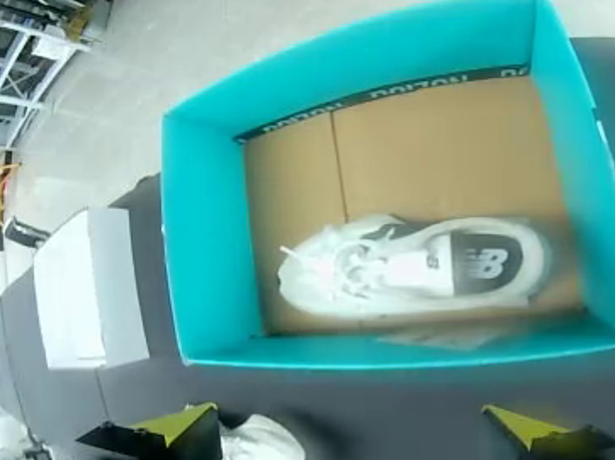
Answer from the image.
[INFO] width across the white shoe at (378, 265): 0.08 m.
